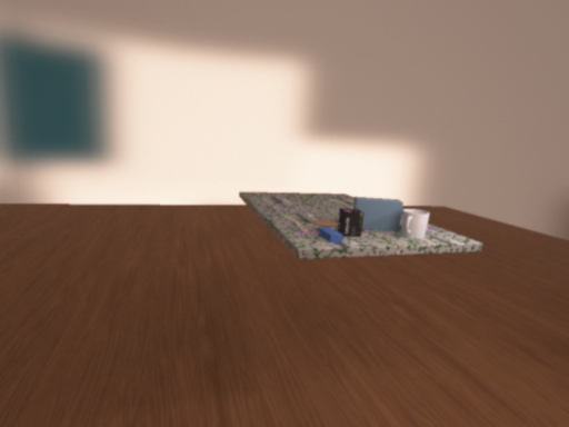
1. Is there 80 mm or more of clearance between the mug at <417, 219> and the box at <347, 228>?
yes
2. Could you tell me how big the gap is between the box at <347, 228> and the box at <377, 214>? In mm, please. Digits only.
46
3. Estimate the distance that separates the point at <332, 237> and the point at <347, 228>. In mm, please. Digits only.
102
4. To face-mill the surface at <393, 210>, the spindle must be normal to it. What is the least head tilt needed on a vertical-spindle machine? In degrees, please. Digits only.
90
